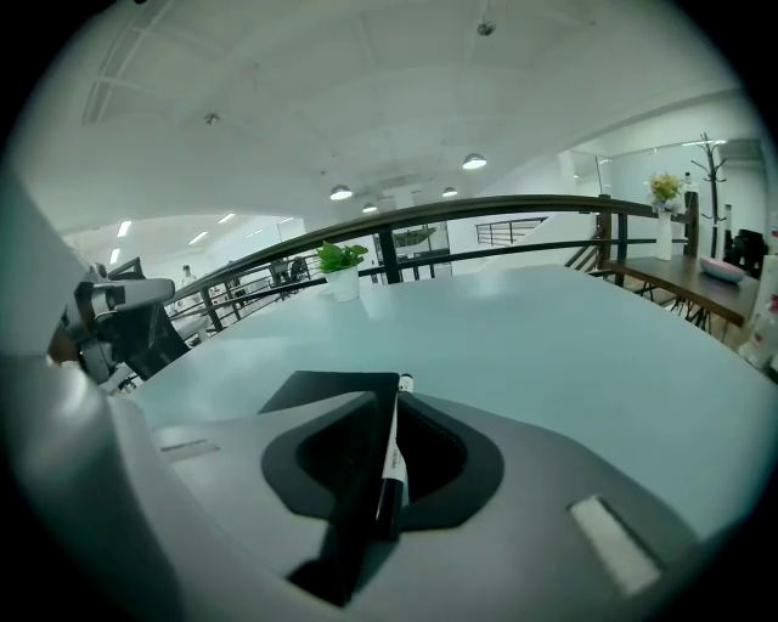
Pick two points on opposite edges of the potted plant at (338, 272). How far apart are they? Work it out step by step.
Real size ≈ 15.6 cm
Edges: (335, 299), (342, 248)
Size in pixels = √((342 − 335)² + (299 − 248)²) = 51 px
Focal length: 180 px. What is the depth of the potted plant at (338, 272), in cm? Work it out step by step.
Depth = focal length × real size ÷ size in pixels = 180 × 15.6 ÷ 51 = 55.1 cm
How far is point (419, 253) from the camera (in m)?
7.760
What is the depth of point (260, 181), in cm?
278.6
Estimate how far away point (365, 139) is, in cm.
328.4
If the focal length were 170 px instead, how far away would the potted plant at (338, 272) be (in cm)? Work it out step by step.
Depth = focal length × real size ÷ size in pixels = 170 × 15.6 ÷ 51 = 52.0 cm
